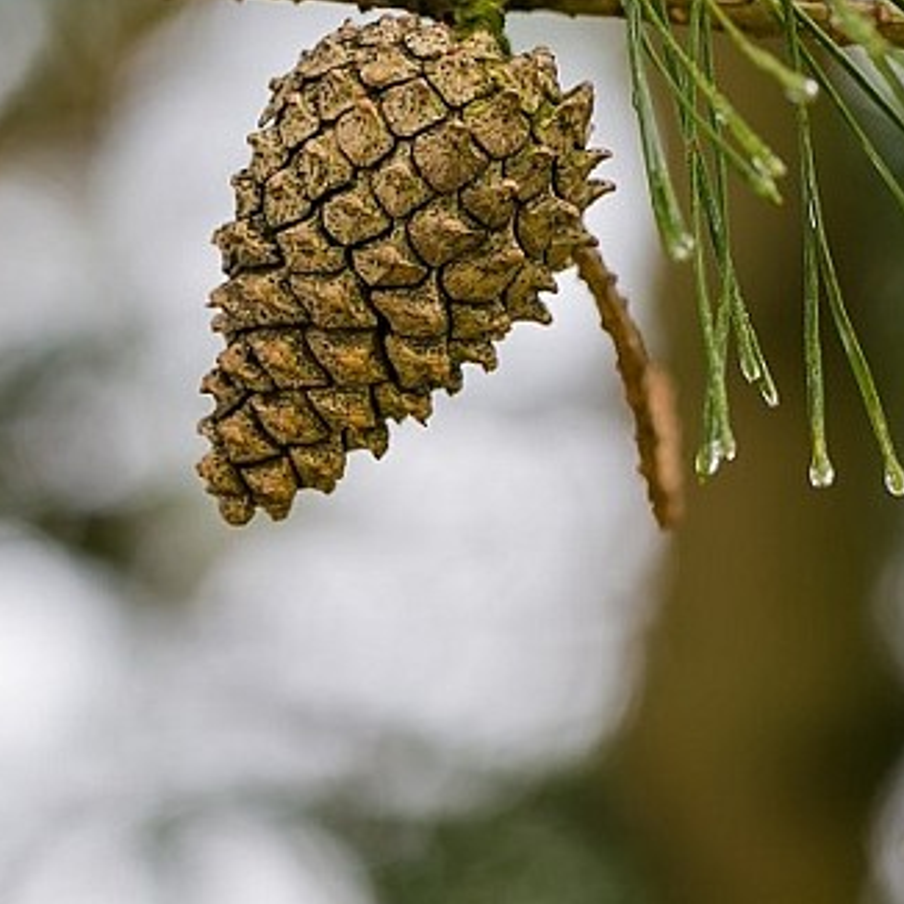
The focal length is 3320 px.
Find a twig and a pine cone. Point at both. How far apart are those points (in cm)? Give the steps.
Twig: at (641, 389), depth ≈ 31.0 cm
Pine cone: at (384, 248), depth ≈ 28.4 cm
Gap in the image plane ≈ 2.7 cm
Depth gap = 31.0 - 28.4 = 2.6 cm
Distance = sqrt(gap in the image plane^2 + depth gap^2) = sqrt(2.7^2 + 2.6^2) = 3.7 cm
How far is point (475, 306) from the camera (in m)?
0.286
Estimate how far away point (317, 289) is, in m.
0.286
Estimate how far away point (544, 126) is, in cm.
28.6
